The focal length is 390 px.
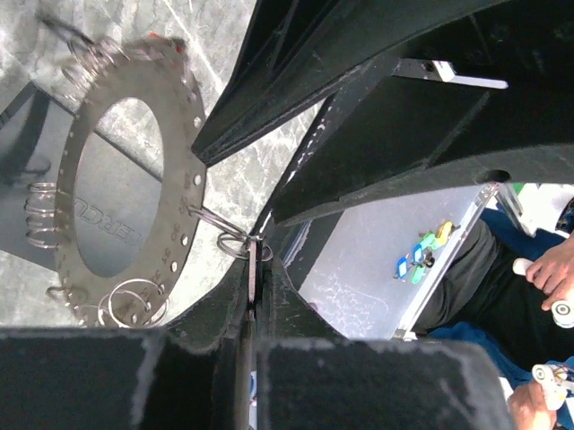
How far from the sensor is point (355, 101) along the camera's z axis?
0.44 m

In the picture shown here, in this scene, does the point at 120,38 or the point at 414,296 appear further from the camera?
the point at 414,296

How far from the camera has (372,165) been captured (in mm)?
132

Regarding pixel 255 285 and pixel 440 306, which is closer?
pixel 255 285

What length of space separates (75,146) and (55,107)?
0.03 meters

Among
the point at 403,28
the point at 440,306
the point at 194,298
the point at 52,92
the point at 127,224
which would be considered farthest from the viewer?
the point at 440,306

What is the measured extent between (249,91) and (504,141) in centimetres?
7.4

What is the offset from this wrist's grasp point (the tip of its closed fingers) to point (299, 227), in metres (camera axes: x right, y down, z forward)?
(0.024, -0.004, 0.319)

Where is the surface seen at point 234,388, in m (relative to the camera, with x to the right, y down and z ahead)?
(-0.008, 0.027, 0.061)

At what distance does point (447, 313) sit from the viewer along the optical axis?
103.6 centimetres

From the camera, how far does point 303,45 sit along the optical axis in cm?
10.6

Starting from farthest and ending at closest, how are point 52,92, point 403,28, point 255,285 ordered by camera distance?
point 52,92, point 255,285, point 403,28

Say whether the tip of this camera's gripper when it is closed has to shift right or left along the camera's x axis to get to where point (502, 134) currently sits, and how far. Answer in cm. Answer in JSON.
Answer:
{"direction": "right", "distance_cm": 6.8}

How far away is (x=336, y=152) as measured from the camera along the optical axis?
149 mm

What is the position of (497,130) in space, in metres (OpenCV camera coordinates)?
(0.058, -0.023, 0.108)

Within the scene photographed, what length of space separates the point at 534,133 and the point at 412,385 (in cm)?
9.4

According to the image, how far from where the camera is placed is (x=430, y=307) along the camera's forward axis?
989 millimetres

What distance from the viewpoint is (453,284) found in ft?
3.40

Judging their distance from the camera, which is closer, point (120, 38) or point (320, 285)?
point (120, 38)

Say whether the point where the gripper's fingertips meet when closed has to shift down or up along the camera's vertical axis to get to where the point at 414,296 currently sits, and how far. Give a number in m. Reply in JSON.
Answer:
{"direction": "down", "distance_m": 0.150}

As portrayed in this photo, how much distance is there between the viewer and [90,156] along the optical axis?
10.24 inches

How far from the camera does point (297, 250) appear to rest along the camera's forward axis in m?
0.48

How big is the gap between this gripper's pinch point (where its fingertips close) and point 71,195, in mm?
170

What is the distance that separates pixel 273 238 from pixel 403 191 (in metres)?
0.33

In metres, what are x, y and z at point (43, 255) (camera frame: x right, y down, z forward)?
(-0.172, 0.029, 0.266)

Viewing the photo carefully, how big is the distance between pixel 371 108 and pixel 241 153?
0.23 metres

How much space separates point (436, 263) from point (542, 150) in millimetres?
750
